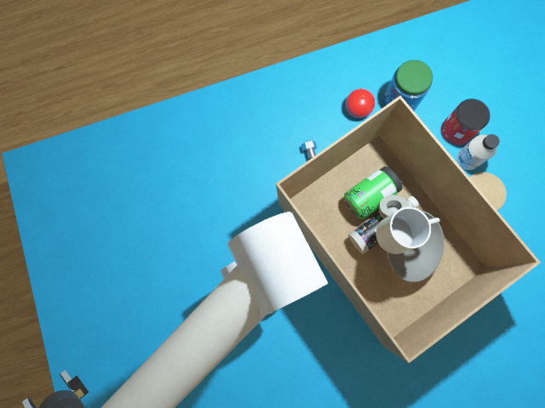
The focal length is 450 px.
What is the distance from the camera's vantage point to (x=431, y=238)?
1006 millimetres

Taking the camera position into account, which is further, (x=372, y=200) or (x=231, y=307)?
(x=372, y=200)

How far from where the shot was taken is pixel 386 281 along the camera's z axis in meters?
1.031

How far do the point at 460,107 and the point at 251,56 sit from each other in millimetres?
1110

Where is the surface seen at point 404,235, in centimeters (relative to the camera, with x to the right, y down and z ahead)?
(27.0, 6.4, 92.8)

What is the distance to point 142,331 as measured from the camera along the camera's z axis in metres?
1.037

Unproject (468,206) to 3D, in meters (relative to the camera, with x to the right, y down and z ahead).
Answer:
(0.397, 0.006, 0.915)

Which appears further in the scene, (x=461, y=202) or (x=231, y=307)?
(x=461, y=202)

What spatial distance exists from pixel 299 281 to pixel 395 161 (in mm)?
605

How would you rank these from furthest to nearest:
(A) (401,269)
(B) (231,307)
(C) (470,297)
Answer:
(A) (401,269), (C) (470,297), (B) (231,307)

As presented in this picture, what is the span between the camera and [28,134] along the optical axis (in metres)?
1.872

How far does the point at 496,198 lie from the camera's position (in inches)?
41.51

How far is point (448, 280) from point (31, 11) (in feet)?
6.595

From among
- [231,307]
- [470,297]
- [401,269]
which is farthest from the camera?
[401,269]

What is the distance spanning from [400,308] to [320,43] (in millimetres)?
1260

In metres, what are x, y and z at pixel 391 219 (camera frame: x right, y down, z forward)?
(0.222, 0.029, 0.847)

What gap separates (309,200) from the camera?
3.523ft

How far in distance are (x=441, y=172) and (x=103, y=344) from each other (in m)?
0.835

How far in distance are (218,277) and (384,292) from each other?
1.253ft

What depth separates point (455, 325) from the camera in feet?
2.627

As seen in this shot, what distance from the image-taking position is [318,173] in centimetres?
103.0

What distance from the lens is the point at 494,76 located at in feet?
3.655
